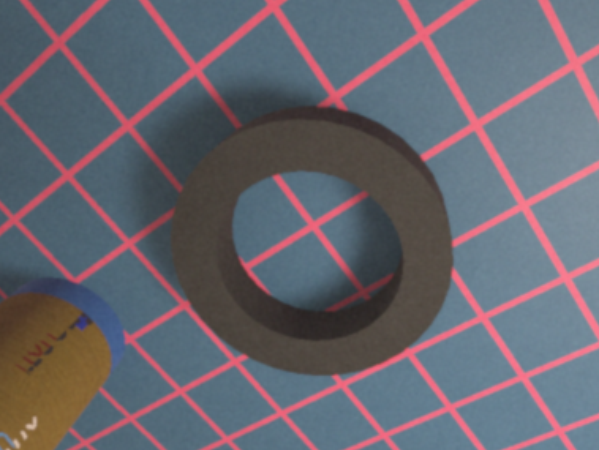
Find the distance between pixel column 73, row 251 and the camera. about 10.5 inches
Please compute the straight-line distance between pixel column 301, row 128 and pixel column 294, row 349. about 3.8 inches
If I'm looking through this camera, how far away is pixel column 75, row 125? about 9.4 inches
